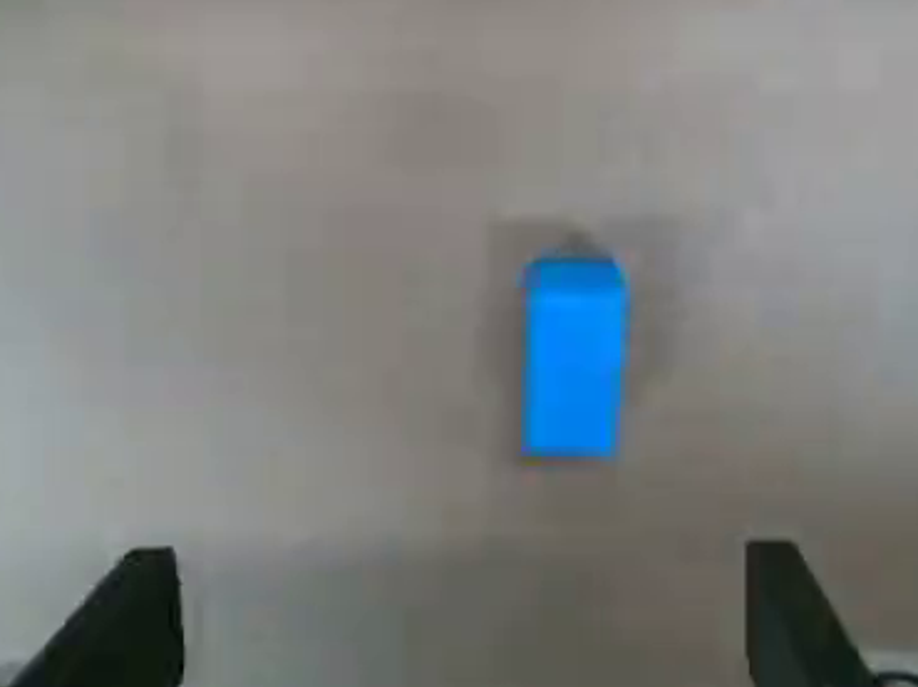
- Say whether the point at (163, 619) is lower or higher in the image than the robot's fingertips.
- The point at (163, 619) is lower in the image.
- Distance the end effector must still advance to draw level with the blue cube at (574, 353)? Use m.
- About 0.055 metres.
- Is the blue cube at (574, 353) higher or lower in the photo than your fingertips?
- The blue cube at (574, 353) is higher in the photo.
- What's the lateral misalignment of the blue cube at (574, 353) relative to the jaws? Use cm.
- Something like 1.9 centimetres to the right.
